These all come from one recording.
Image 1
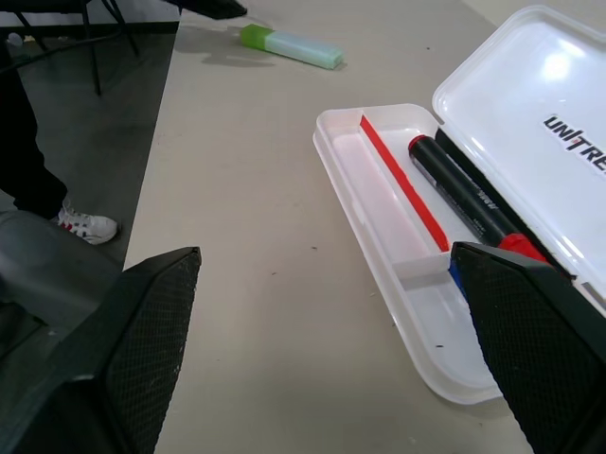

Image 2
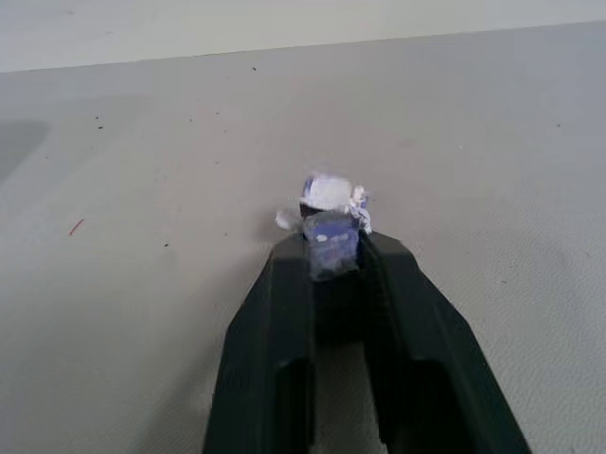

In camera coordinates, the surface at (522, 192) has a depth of 4.9 inches.
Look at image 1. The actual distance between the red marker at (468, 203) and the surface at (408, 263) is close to 2.3 inches.
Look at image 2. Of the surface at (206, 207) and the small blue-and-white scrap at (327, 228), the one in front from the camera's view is the small blue-and-white scrap at (327, 228).
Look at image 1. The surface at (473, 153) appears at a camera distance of 9.4 inches.
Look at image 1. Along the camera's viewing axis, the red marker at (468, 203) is 8.7 inches out.
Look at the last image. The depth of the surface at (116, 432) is 3.2 inches.
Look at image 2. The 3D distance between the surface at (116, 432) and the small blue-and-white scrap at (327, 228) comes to 2.6 inches.
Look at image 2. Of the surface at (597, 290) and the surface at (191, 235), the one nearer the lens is the surface at (597, 290).
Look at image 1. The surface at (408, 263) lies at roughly 7.9 inches from the camera.
